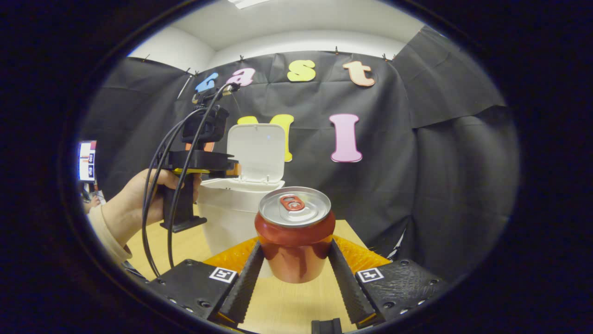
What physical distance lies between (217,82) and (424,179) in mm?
1582

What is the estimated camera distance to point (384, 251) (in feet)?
2.330

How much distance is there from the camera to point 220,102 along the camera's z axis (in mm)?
833

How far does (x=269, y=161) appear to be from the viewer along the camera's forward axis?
442mm

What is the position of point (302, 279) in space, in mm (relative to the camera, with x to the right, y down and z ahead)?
(5, 120, 112)

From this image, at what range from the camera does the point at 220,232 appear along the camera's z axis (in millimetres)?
269

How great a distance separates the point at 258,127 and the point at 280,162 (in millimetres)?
141

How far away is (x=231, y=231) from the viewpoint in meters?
0.267

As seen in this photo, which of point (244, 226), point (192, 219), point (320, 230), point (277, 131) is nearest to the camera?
point (320, 230)

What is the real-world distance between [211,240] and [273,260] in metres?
0.263

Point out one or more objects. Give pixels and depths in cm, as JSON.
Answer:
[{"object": "red pop can", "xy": [295, 236], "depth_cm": 9.2}]

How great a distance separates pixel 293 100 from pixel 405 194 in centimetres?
90.0

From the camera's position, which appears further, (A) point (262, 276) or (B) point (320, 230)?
(A) point (262, 276)

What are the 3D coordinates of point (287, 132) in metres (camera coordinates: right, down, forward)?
(-0.059, -0.254, 0.785)

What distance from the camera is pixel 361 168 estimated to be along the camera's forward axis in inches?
28.80

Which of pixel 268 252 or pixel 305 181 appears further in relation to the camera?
pixel 305 181

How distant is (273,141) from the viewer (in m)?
0.432

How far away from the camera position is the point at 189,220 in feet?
0.596
